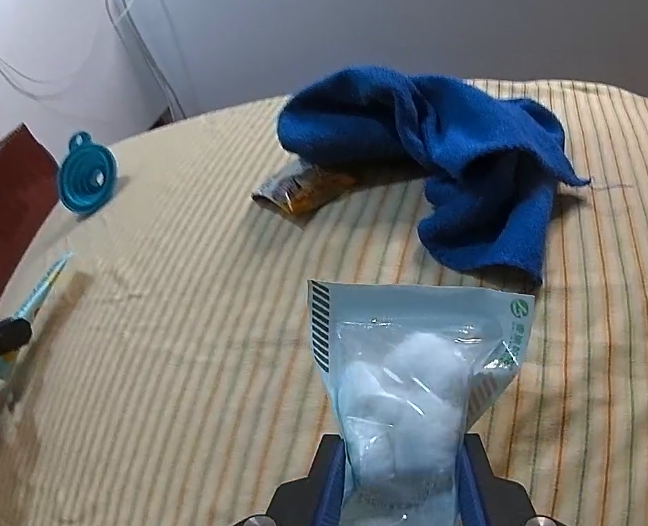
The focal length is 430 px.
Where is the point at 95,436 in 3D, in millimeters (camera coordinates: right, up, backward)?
(-126, -84, -190)

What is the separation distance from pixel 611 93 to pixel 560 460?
273mm

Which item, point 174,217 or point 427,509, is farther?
point 174,217

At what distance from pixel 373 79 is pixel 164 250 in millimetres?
163

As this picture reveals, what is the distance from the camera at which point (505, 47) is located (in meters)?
0.56

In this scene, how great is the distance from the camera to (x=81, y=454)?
18.6 centimetres

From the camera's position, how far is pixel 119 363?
0.706ft

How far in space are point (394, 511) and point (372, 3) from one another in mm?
675

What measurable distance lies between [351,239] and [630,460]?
0.16m

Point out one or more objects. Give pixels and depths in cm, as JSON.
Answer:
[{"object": "foil wrapper", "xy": [300, 190], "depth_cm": 23.1}, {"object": "blue towel", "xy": [466, 170], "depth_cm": 17.5}]

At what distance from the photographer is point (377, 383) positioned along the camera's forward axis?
11.7cm

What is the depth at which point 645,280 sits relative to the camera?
148mm

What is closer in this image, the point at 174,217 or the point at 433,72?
the point at 174,217

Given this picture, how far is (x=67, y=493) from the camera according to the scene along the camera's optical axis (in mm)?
174

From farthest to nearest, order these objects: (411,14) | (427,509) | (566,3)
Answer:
(411,14), (566,3), (427,509)

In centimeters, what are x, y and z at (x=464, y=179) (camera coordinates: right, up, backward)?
(6.0, 3.8, -17.7)

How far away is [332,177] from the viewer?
0.762 feet

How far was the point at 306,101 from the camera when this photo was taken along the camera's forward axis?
8.93 inches
